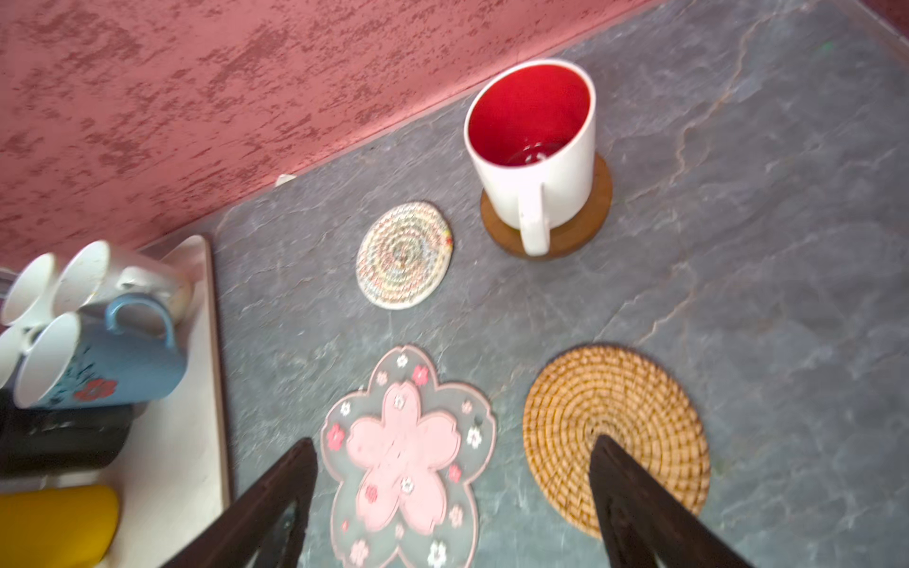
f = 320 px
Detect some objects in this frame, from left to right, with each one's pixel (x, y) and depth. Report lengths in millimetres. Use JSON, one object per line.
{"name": "white mug", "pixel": [102, 271], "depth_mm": 343}
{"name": "white tray", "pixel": [169, 477], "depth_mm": 327}
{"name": "round woven coaster", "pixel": [405, 254], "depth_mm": 311}
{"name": "pink flower trivet", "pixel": [405, 451], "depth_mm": 250}
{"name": "white mug", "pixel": [529, 133], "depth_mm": 260}
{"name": "brown wooden coaster", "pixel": [568, 237], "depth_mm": 253}
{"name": "round woven trivet", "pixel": [584, 394], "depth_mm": 217}

